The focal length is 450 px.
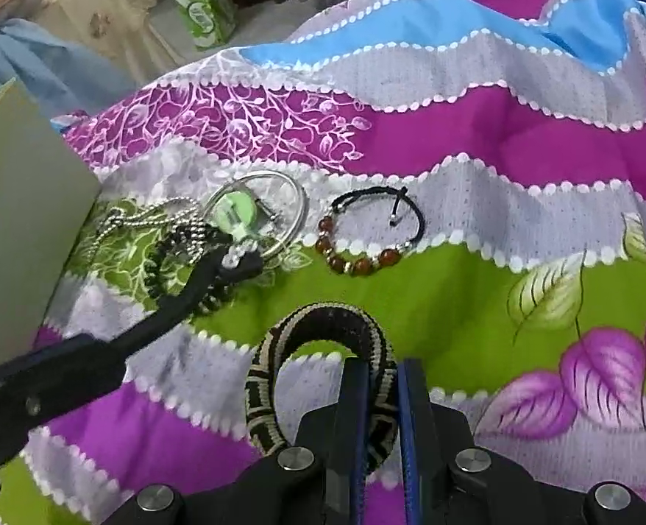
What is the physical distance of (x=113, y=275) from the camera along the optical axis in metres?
0.24

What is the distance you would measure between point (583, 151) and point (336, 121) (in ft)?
0.49

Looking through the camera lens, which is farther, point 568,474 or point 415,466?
point 568,474

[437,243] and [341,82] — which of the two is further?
[341,82]

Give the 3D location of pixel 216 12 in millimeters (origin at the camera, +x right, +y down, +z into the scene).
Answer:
(-379, -828, 1326)

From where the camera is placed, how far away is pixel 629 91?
0.725 feet

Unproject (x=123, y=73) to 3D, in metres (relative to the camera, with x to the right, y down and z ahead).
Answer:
(-0.350, -0.316, 0.671)

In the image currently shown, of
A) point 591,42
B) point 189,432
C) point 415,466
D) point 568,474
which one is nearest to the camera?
point 415,466

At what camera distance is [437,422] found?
92 millimetres

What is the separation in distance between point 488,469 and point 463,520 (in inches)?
0.45

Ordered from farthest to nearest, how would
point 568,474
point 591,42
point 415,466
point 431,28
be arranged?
1. point 431,28
2. point 591,42
3. point 568,474
4. point 415,466

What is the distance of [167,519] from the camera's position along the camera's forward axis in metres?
0.07

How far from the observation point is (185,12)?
129.5 centimetres

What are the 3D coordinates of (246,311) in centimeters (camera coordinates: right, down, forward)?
(-3.7, 2.3, 21.3)

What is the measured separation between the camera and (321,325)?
12.7cm

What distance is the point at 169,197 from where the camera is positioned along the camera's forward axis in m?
0.27

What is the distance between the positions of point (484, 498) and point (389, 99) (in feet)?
0.84

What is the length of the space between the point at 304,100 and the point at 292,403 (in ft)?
0.65

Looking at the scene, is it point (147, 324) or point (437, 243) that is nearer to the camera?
point (147, 324)

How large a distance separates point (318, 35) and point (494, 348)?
29.9 centimetres

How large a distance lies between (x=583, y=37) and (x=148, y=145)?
1.056ft

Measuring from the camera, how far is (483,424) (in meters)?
0.15

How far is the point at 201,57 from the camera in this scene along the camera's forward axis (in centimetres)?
138.2
